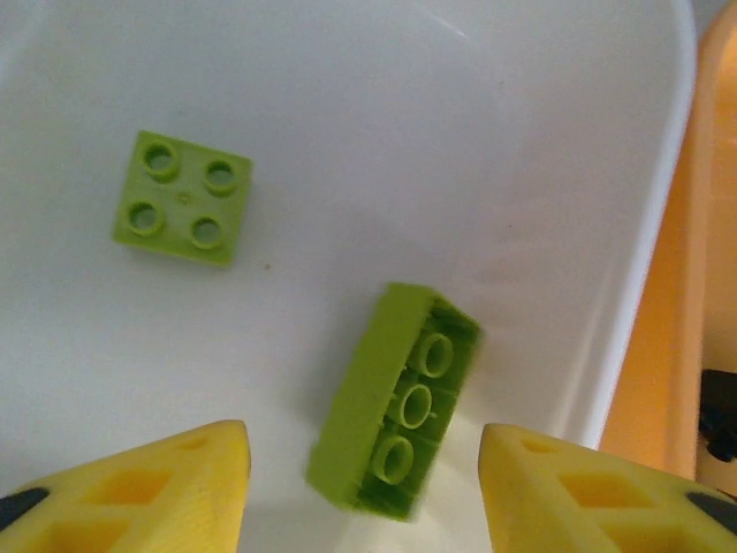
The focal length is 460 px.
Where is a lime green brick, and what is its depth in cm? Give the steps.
Position in the image: (185, 192)
Opposite edges: (126, 185), (242, 214)
Apparent size = √((242 - 126)² + (214 - 185)²) = 120 px
Physical size ≈ 3.1 cm
Depth = focal length · physical size / apparent size = 460 · 3.1 / 120 = 11.9 cm
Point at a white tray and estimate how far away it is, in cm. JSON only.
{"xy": [479, 150], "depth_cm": 16.7}
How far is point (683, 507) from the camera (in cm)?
6.0
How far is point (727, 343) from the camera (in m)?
0.197
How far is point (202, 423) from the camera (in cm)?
14.1
